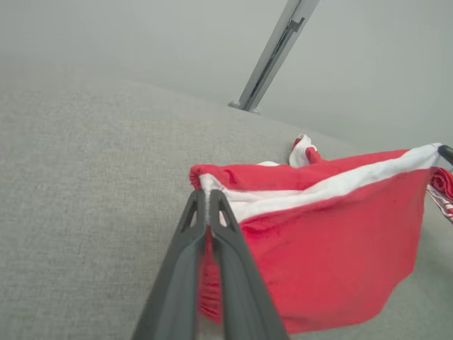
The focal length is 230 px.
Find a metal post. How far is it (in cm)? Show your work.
Pixel: (269, 57)
Endpoints: (265, 47), (285, 59)
Size in the image = √((285 - 265)² + (59 - 47)²) = 23 px
Actual size ≈ 6.5 cm
Depth = focal length · actual size / size in the image = 230 · 6.5 / 23 = 65.0 cm
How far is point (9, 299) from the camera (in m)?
0.130
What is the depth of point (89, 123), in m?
0.248
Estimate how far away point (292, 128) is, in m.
0.432
